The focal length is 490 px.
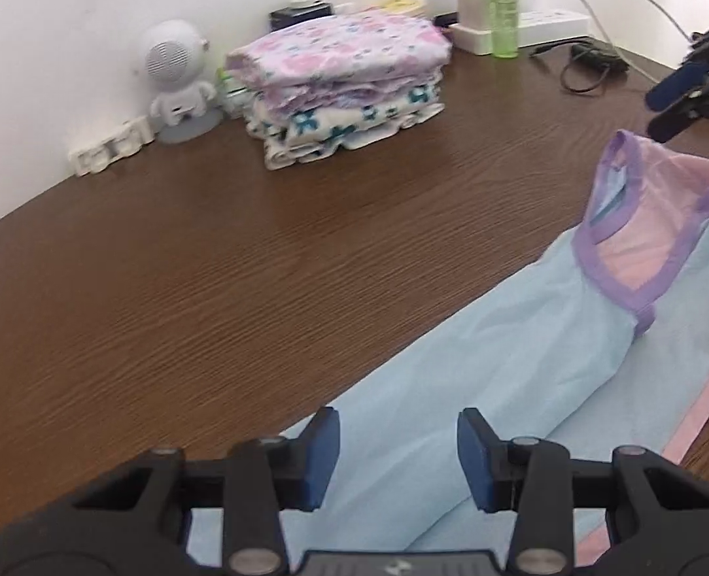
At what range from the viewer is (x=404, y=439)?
203 mm

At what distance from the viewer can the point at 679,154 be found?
1.016 feet

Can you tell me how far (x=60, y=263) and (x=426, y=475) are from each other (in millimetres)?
356

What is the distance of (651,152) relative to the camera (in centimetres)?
31.0

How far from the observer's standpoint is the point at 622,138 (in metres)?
0.328

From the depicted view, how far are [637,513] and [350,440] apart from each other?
0.156m

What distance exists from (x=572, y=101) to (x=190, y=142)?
1.316ft

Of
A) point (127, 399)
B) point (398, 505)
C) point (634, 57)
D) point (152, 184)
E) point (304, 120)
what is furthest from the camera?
point (634, 57)

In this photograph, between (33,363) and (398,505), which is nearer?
(398,505)

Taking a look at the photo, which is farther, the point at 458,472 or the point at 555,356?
the point at 555,356

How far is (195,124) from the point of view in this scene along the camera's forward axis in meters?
0.501

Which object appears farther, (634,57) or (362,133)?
(634,57)

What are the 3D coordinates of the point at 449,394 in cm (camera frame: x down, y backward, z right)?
(4.8, -21.1, 4.2)

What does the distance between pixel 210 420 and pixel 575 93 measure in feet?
1.493

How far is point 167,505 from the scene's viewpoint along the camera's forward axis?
0.073m

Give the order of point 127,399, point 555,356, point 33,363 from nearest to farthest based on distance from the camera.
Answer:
1. point 555,356
2. point 127,399
3. point 33,363

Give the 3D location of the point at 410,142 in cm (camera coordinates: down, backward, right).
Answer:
(-12.4, -40.1, 4.6)

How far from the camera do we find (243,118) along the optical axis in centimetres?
50.5

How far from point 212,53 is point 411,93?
27.1 cm

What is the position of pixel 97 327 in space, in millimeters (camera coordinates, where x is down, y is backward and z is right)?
(26, -302, -178)

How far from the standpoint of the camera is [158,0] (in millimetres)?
451

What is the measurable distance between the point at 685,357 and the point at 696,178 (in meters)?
0.172

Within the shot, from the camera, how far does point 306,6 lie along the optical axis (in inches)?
19.68
